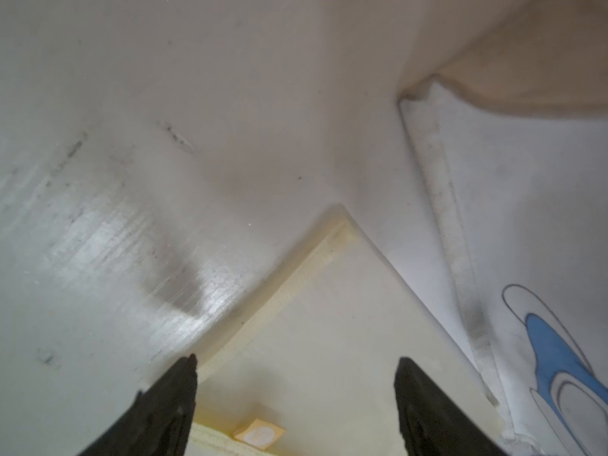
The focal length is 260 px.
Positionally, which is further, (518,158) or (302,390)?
(302,390)

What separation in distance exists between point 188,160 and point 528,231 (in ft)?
0.44

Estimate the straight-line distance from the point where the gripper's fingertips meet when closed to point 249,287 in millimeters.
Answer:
42

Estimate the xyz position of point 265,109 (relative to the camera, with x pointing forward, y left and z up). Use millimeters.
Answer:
(94, 15, 41)

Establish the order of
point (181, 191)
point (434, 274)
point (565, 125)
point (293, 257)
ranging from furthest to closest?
point (434, 274) > point (293, 257) > point (181, 191) > point (565, 125)

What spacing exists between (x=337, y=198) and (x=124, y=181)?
8.3 centimetres

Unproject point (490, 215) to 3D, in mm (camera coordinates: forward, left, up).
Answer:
(114, -81, 5)

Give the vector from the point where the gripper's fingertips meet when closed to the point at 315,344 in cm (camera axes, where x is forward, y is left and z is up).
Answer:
(4.7, -0.9, -1.1)

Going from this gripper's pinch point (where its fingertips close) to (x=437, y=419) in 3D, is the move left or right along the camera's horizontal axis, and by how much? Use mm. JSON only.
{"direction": "right", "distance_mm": 38}

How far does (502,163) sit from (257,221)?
94 millimetres

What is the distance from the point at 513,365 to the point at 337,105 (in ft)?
0.64

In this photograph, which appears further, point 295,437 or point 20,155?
point 295,437

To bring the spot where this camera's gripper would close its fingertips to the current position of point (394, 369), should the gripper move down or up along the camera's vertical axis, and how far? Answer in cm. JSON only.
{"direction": "down", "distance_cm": 3.6}

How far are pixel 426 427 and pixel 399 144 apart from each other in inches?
3.84

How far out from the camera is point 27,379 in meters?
0.10

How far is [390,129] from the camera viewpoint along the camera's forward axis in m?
0.11

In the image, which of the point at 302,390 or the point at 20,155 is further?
the point at 302,390

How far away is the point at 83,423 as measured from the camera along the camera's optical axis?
117mm

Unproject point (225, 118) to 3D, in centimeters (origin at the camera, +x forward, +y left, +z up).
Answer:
(9.1, 2.9, 3.7)

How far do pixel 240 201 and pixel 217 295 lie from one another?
0.04 meters

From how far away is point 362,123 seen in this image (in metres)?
0.11

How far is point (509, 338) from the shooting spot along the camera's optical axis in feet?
0.53

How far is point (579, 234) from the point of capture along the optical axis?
9.0cm

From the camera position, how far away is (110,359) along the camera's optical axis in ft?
0.36

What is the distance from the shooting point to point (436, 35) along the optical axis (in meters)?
0.10

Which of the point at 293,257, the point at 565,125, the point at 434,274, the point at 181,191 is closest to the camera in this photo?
the point at 565,125

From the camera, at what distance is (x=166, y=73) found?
0.08 meters
